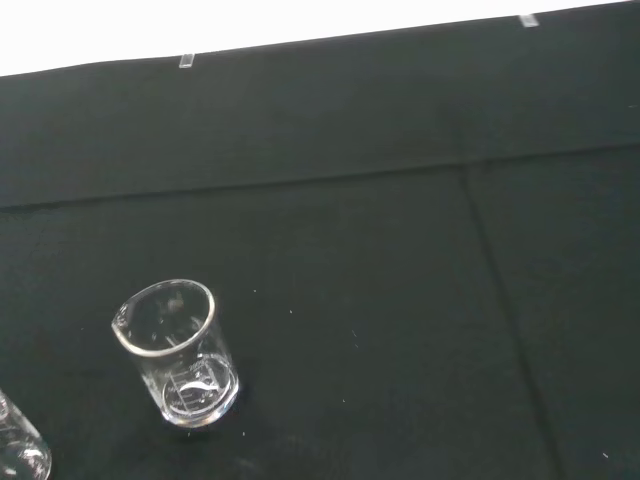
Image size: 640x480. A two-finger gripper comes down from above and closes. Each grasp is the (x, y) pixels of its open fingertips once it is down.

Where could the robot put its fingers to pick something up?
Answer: [[112, 365], [232, 311]]

